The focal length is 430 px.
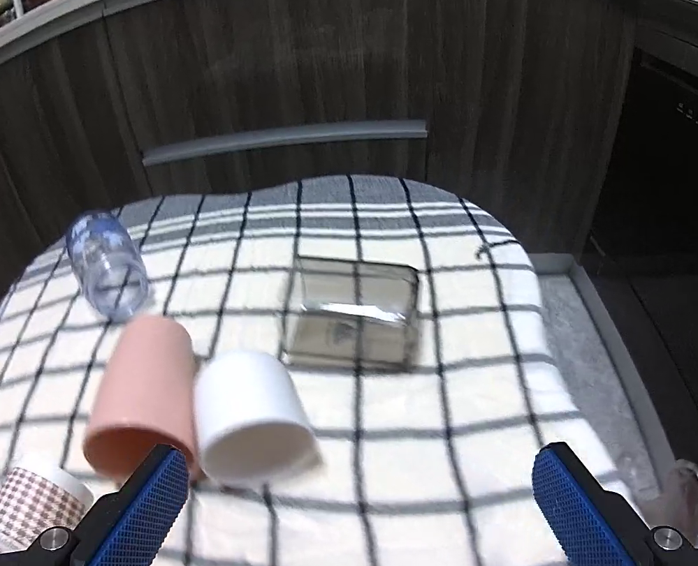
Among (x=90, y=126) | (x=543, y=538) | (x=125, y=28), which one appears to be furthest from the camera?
(x=90, y=126)

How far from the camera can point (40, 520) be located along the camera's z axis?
0.143 m

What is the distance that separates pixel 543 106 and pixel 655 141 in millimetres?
231

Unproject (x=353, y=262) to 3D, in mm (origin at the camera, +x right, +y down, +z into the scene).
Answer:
(3, -15, 308)

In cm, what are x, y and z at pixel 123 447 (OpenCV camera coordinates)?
(-14.6, 10.1, 23.3)

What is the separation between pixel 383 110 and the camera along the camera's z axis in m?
0.765

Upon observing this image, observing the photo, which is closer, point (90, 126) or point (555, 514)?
point (555, 514)

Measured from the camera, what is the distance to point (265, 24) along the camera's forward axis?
64.4cm

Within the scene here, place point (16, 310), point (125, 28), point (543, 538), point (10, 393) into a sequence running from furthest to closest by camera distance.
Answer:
point (125, 28) > point (16, 310) > point (10, 393) > point (543, 538)

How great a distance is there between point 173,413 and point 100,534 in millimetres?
162

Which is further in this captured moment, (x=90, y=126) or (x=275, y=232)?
(x=90, y=126)

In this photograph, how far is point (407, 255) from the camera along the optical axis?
0.395 meters

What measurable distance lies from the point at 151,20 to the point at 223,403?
28.88 inches

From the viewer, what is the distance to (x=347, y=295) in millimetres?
289

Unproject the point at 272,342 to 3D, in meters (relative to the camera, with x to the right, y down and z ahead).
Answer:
(-0.060, 0.045, 0.327)

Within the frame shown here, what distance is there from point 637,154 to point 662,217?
139mm

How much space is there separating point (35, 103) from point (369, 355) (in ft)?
2.938

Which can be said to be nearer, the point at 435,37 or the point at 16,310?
the point at 16,310

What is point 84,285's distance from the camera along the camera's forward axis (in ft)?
1.091

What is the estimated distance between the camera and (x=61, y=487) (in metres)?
0.162

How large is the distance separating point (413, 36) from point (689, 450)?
85.3cm

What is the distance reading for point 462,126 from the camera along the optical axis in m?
0.779

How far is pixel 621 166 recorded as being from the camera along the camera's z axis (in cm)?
72.4
